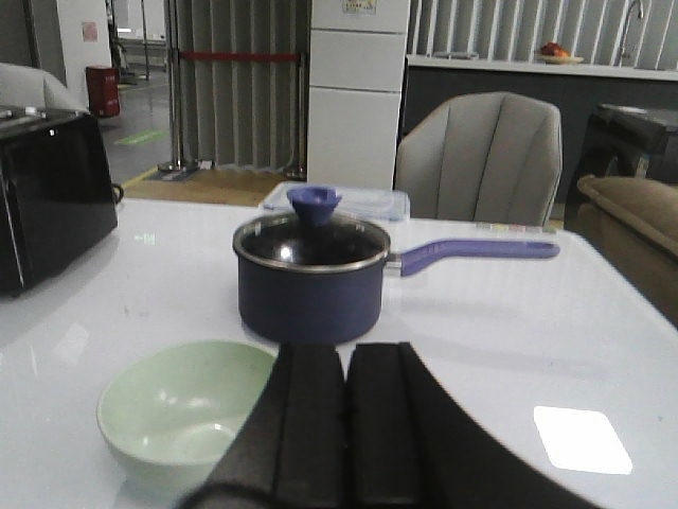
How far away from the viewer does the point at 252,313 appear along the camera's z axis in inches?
21.65

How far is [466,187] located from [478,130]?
17.1 cm

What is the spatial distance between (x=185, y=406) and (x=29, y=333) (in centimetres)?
21.0

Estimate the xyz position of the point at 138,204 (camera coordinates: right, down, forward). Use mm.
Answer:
(-351, -68, 932)

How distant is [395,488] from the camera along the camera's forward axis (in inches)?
2.93

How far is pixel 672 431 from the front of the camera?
1.469 ft

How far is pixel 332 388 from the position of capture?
0.09 meters

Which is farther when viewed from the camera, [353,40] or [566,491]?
[353,40]

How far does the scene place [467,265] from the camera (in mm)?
756

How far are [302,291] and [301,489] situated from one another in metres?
0.44

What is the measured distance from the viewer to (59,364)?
492 millimetres

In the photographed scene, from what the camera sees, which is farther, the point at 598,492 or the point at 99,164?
the point at 99,164

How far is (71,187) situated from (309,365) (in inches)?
25.56

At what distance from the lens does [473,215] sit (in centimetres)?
163.9

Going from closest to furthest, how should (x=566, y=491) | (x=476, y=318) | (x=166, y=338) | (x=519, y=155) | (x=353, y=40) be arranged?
(x=566, y=491)
(x=166, y=338)
(x=476, y=318)
(x=519, y=155)
(x=353, y=40)

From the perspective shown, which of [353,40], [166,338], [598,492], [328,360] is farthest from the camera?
[353,40]

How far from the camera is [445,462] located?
74 millimetres

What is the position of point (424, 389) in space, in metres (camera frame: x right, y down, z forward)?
(0.016, 0.026, 0.093)

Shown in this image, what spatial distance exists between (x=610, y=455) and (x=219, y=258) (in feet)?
1.69

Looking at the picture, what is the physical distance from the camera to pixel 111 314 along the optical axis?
57.9cm

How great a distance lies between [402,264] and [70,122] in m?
0.45

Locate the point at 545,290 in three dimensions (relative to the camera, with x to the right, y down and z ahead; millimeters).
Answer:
(278, 63, 695)

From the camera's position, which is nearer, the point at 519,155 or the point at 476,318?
the point at 476,318
